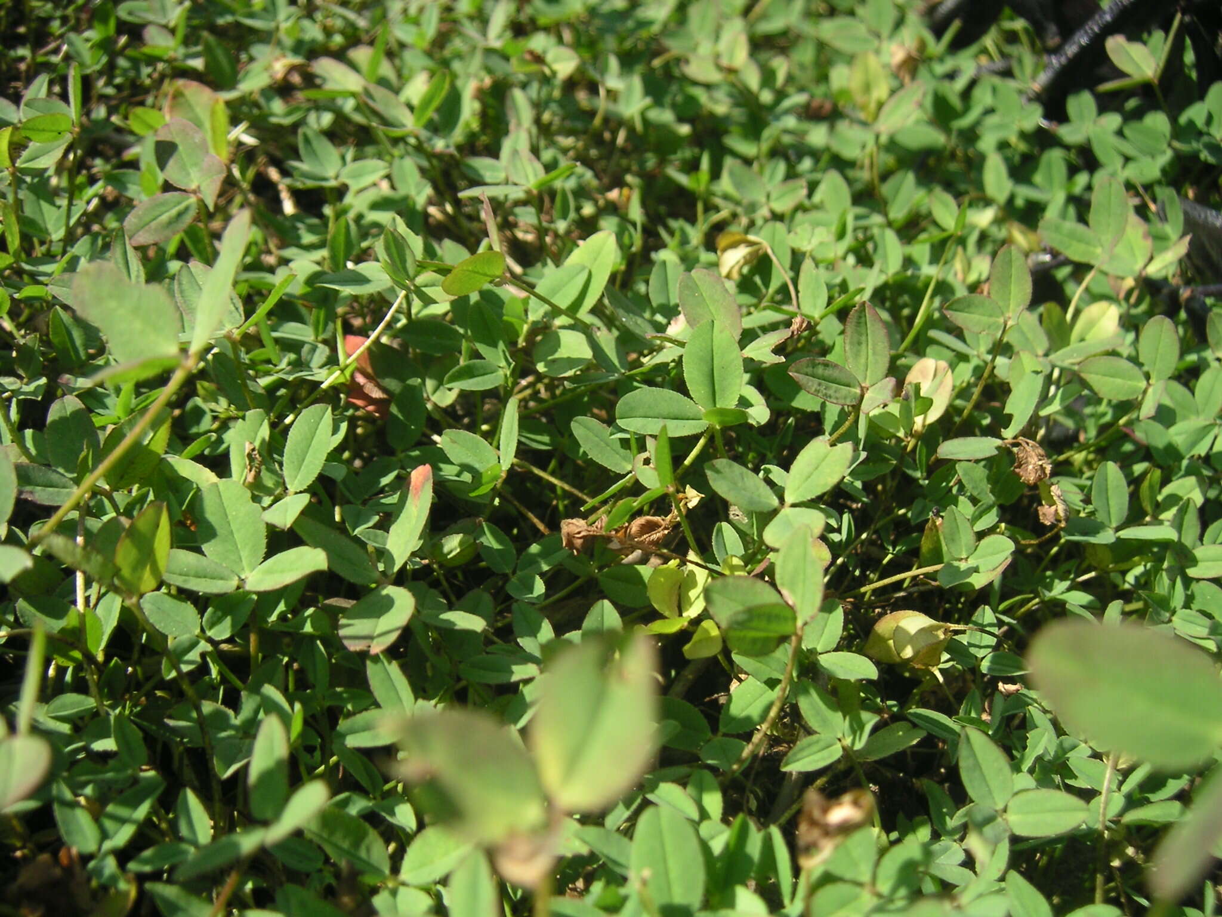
width across the thin green stem near column 192, row 701 (mm): 1
the brown dried debris near column 829, row 823 distance to camera (mm): 169
